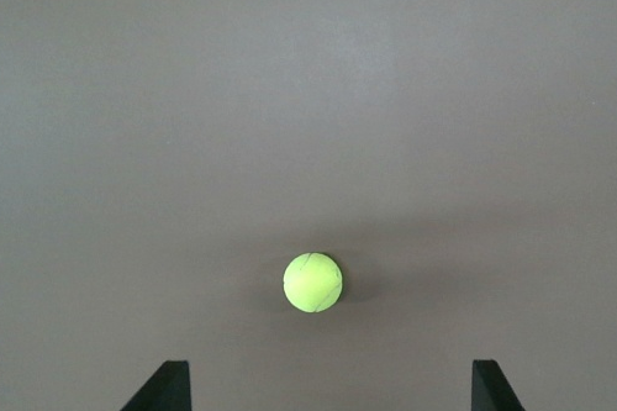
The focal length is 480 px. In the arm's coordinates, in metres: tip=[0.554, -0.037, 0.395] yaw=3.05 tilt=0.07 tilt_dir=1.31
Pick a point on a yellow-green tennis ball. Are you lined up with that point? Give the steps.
Yellow-green tennis ball: pixel (314, 277)
Going straight down, the gripper lands at: (358, 190)
Gap right in the picture: about -0.047 m
Gap up in the picture: about -0.086 m
Picture right, in the arm's axes = (cos(yaw), sin(yaw)) = (cos(3.05), sin(3.05)) = (-0.996, 0.091)
Picture up, in the arm's axes = (-sin(yaw), cos(yaw)) = (-0.091, -0.996)
Move = gap right * picture right + gap up * picture up = -0.047 * (-0.996, 0.091) + (-0.086) * (-0.091, -0.996) = (0.055, 0.081) m
Goal = tip + move = (0.554, -0.037) + (0.055, 0.081) = (0.609, 0.044) m
Length of the move = sqrt(0.055^2 + 0.081^2) = 0.098 m
Lined up (within 0.02 m)? 0.098 >= 0.02, so no
